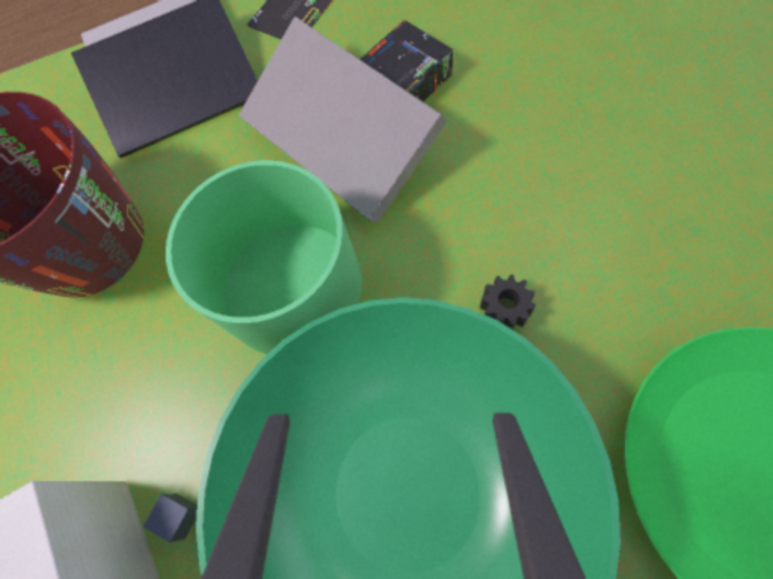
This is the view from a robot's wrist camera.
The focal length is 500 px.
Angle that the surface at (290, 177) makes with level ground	89 degrees
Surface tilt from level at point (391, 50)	0 degrees
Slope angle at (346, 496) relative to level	0 degrees
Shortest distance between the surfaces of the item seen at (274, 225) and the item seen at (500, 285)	3.0 inches
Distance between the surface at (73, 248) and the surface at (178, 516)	6.5 inches
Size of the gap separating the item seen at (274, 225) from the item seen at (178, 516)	3.7 inches
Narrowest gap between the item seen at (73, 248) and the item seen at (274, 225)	2.2 inches
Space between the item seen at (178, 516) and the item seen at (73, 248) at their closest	5.7 inches
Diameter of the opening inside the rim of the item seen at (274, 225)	3.6 inches
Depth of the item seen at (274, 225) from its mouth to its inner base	2.9 inches
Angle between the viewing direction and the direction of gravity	21 degrees
